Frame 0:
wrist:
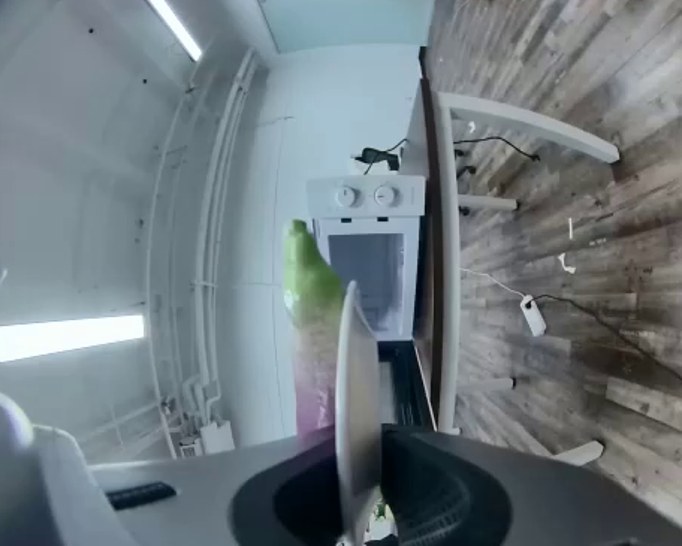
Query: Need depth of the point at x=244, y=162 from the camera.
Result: Approximately 302.9 cm.
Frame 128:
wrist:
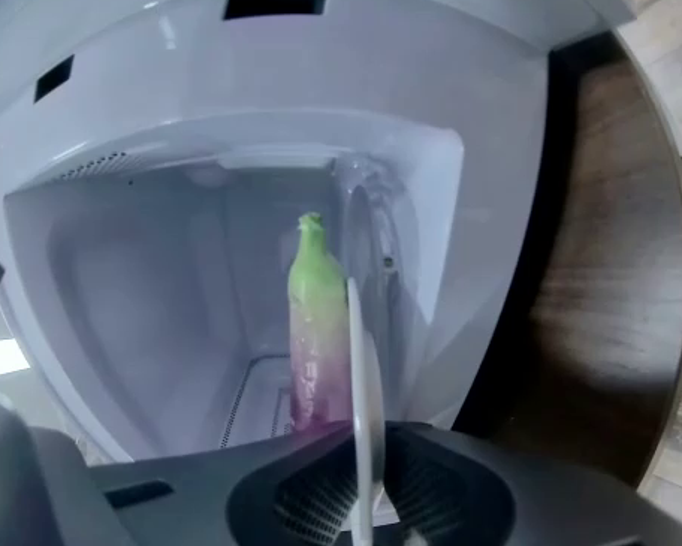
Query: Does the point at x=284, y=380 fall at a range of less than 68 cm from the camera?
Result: Yes.
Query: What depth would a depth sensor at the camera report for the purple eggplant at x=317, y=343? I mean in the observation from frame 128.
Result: Approximately 11.1 cm.
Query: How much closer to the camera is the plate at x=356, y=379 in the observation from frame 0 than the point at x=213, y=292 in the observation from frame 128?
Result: 20.4 cm.
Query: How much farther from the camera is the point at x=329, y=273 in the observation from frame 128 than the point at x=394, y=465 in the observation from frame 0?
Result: 4.3 cm.
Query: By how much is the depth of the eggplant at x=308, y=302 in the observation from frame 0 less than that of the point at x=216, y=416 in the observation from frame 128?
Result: 11.3 cm.
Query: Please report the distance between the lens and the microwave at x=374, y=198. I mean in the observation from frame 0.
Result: Approximately 44.0 cm.
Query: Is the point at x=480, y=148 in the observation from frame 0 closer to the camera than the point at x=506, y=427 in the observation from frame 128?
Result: No.
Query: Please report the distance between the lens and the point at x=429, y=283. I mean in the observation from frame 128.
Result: Approximately 7.3 cm.
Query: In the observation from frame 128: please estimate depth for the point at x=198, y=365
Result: Approximately 23.5 cm.
